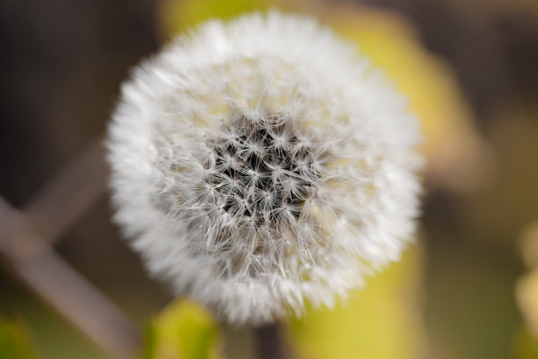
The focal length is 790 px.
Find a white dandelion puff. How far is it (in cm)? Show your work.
Pixel: (263, 165)
Endpoints: (115, 113), (413, 221)
Size in the image = sqrt((413 - 115)^2 + (221 - 113)^2) = 317 px
Actual size: about 4.5 cm
Depth = focal length * actual size / size in the image = 790 * 4.5 / 317 = 11.2 cm
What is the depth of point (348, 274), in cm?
11.2
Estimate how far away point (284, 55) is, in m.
0.117
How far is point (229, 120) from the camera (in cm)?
11.2
